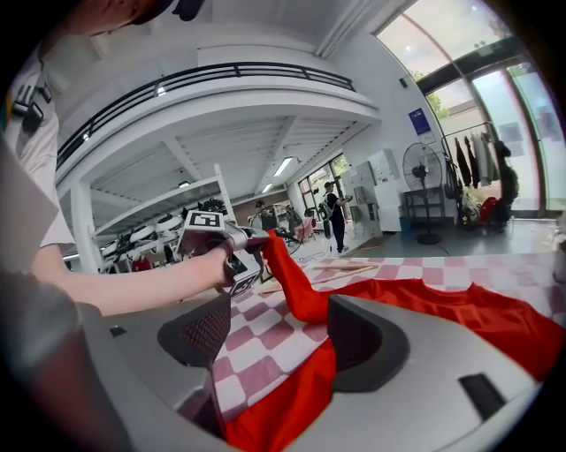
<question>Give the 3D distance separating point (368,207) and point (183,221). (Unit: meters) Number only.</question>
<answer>3.50</answer>
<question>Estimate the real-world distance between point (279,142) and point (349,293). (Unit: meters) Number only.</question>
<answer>3.00</answer>
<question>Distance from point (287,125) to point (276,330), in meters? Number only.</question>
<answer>2.74</answer>
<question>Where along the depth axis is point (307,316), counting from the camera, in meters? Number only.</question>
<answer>0.28</answer>
